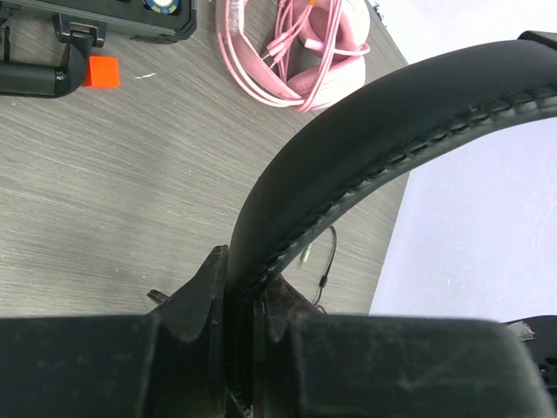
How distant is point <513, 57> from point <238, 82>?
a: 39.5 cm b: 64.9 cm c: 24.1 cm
a
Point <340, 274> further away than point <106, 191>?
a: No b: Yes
b
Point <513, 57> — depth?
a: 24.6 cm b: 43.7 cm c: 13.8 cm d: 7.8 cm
d
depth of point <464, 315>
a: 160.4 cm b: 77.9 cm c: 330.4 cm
b
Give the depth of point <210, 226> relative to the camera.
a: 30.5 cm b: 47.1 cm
b
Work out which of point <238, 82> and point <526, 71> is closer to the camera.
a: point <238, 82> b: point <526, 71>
b
